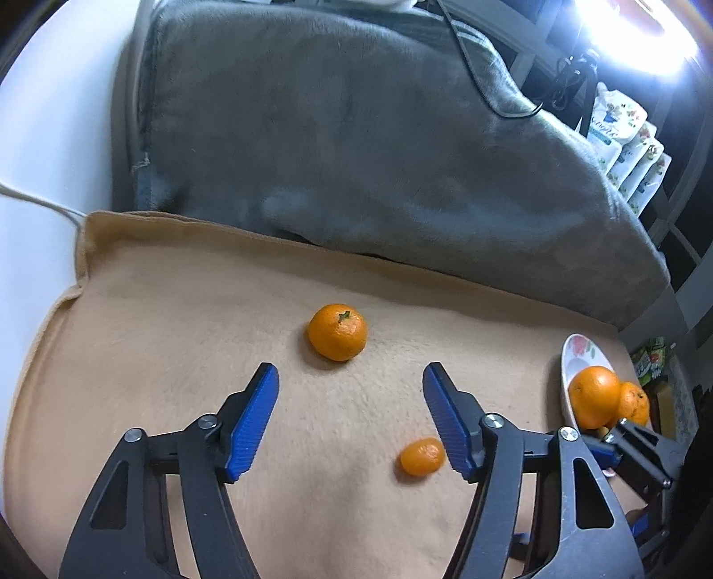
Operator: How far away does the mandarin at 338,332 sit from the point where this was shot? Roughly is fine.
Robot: About 16 cm.
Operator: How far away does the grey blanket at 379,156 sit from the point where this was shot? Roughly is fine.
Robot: About 16 cm.
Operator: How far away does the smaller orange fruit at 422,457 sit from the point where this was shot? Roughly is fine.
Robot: About 13 cm.
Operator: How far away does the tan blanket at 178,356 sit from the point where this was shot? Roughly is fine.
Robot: About 14 cm.
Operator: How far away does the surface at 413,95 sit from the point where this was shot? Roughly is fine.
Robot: About 13 cm.
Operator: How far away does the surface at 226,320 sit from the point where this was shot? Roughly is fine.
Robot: About 16 cm.
